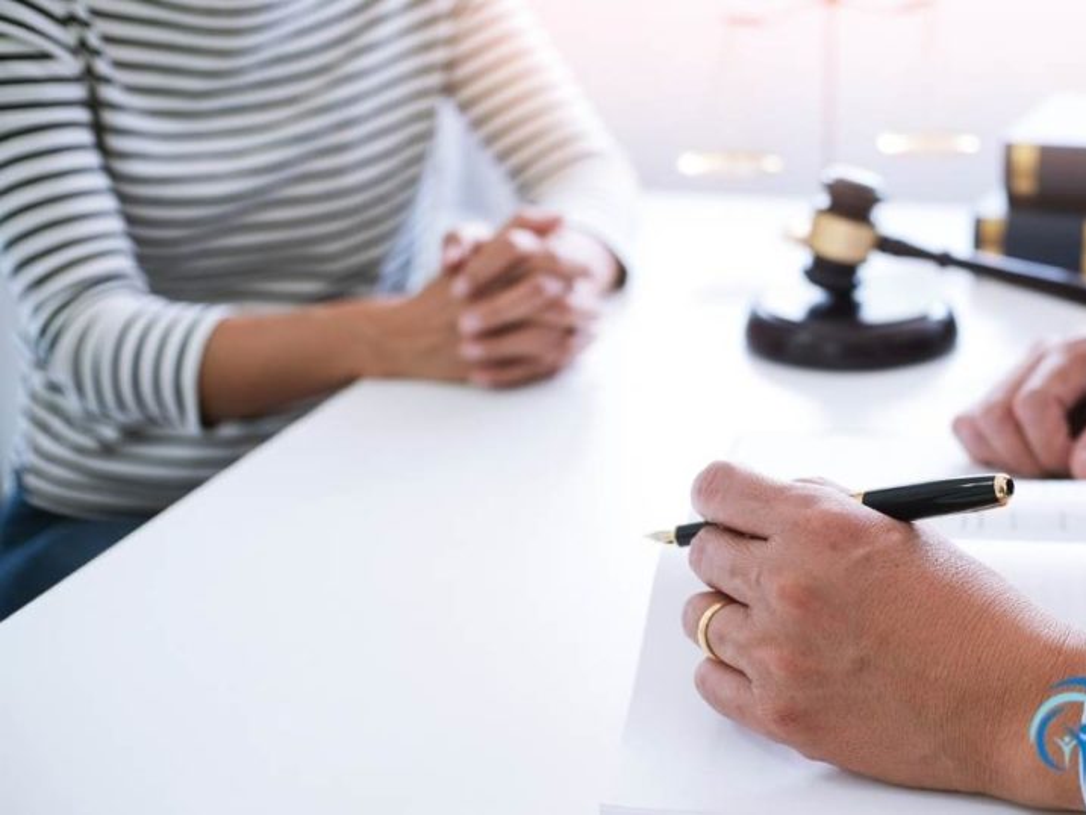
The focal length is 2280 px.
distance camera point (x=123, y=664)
92.0 centimeters
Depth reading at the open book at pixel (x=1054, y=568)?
88.7 centimeters
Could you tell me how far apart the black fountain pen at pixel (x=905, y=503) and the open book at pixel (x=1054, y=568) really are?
7.5 centimeters
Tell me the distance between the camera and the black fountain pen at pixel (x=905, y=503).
85.2 centimeters
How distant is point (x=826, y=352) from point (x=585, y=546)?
25.1 centimeters
